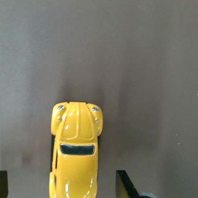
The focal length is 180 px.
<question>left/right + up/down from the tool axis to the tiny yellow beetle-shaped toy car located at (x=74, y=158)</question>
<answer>right: 1.1cm and up: 1.8cm</answer>
